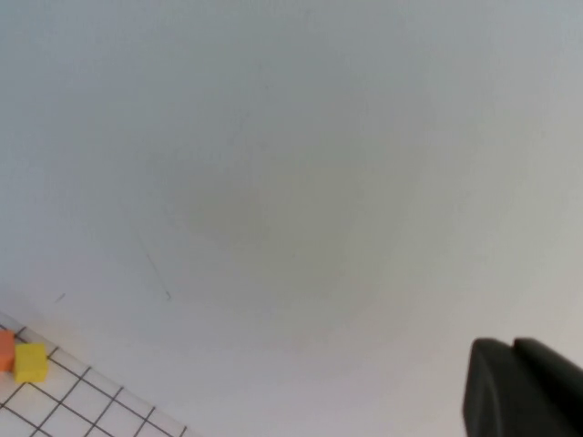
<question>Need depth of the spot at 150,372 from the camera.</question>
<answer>I'd say 67.5 centimeters.</answer>
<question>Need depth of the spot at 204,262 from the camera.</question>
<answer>I'd say 55.4 centimeters.</answer>
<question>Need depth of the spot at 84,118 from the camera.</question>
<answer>I'd say 50.1 centimeters.</answer>
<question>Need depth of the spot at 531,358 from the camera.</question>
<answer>I'd say 10.1 centimeters.</answer>
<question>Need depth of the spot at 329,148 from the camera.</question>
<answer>I'd say 43.8 centimeters.</answer>
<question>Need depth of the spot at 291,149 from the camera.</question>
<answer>I'd say 44.9 centimeters.</answer>
